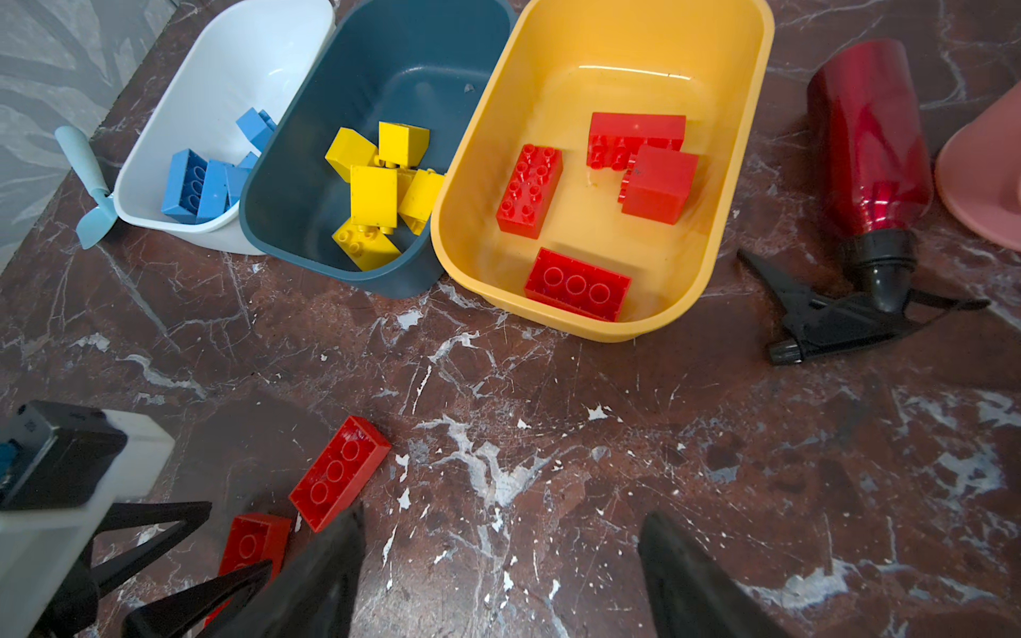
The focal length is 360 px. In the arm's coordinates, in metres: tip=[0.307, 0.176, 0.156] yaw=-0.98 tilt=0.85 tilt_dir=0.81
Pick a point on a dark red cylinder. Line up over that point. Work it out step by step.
Dark red cylinder: pixel (863, 100)
Where the gripper would land: (548, 491)
Offset right in the picture: about 0.202 m
Offset up in the picture: about 0.204 m
Picture right, in the arm's axes = (cos(yaw), sin(yaw)) = (cos(-0.98), sin(-0.98)) = (0.557, -0.830)
Picture up, in the arm's axes = (-sin(yaw), cos(yaw)) = (0.830, 0.557)
Move = offset right * picture right + offset up * picture up = 0.202 * (0.557, -0.830) + 0.204 * (0.830, 0.557) = (0.282, -0.054) m
New position = tip + move = (0.307, 0.176) + (0.282, -0.054) = (0.589, 0.122) m
Distance to move = sqrt(0.282^2 + (-0.054)^2) = 0.287 m
Lined up before the move (within 0.02 m)? 0.287 >= 0.02, so no
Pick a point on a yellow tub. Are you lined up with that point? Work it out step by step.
Yellow tub: pixel (639, 56)
Where the gripper would land: (548, 491)
Offset right in the picture: about 0.092 m
Offset up in the picture: about 0.302 m
Picture right, in the arm's axes = (cos(yaw), sin(yaw)) = (cos(-0.98), sin(-0.98)) = (0.557, -0.830)
Picture up, in the arm's axes = (-sin(yaw), cos(yaw)) = (0.830, 0.557)
Move = offset right * picture right + offset up * picture up = 0.092 * (0.557, -0.830) + 0.302 * (0.830, 0.557) = (0.302, 0.092) m
New position = tip + move = (0.307, 0.176) + (0.302, 0.092) = (0.609, 0.268) m
Distance to move = sqrt(0.302^2 + 0.092^2) = 0.316 m
Lined up (within 0.02 m)? 0.316 >= 0.02, so no
